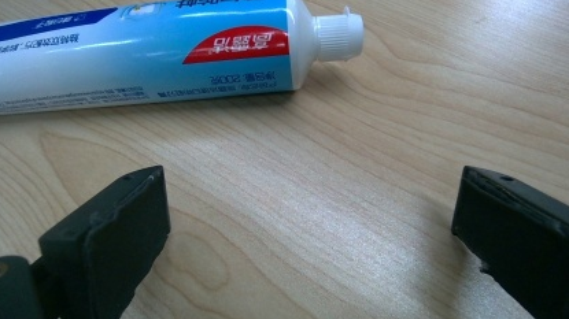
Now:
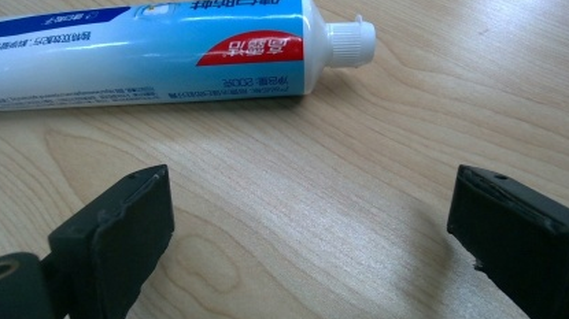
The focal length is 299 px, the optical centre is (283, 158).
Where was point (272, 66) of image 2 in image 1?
[258, 62]
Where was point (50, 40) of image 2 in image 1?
[39, 43]
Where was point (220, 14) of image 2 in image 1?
[204, 11]
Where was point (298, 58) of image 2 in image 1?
[284, 52]
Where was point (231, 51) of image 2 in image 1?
[216, 48]
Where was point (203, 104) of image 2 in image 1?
[194, 103]
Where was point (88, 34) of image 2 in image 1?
[76, 37]
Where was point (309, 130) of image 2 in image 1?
[299, 126]
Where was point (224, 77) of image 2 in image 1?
[211, 74]
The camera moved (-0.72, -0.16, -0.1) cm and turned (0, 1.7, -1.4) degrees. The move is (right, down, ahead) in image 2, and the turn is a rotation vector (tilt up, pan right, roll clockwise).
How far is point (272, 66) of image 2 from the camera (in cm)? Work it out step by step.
Same point in image 1: (258, 62)
Lens distortion: small
Corrected for the turn = (258, 62) rotated by (0, -1.7, 1.4) degrees = (251, 61)
Parallax in x = 251 - 272 = -21 px
Pixels from centre = 251 - 283 = -32 px
Depth = (focal length * move right - pixels from centre * move ahead) / parallax = (299 * (-0.72) - (-32) * (-0.1)) / (-21) = (-215.28 - 3.2) / (-21) = -218.48 / (-21) = 10.4 cm
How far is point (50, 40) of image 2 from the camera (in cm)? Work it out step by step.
Same point in image 1: (39, 43)
Lens distortion: small
Corrected for the turn = (39, 43) rotated by (0, -1.7, 1.4) degrees = (27, 34)
Parallax in x = 27 - 50 = -23 px
Pixels from centre = 27 - 283 = -256 px
Depth = (focal length * move right - pixels from centre * move ahead) / parallax = (299 * (-0.72) - (-256) * (-0.1)) / (-23) = (-215.28 - 25.6) / (-23) = -240.88 / (-23) = 10.5 cm
